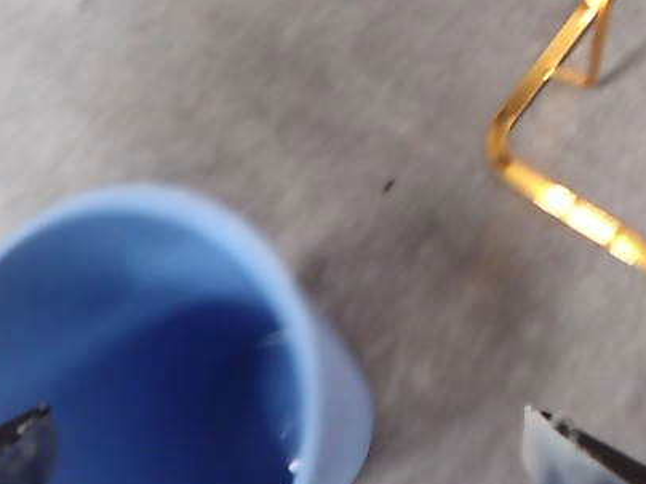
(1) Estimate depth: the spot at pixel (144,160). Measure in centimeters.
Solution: Around 26.1 cm.
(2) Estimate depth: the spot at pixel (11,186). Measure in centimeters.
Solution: Around 27.4 cm.
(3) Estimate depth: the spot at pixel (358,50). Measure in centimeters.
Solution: Around 24.8 cm.
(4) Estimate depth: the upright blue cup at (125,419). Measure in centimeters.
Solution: Around 18.7 cm.
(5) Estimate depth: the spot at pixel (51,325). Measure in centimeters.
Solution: Around 16.1 cm.
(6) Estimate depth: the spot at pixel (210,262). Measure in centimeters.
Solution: Around 16.7 cm.
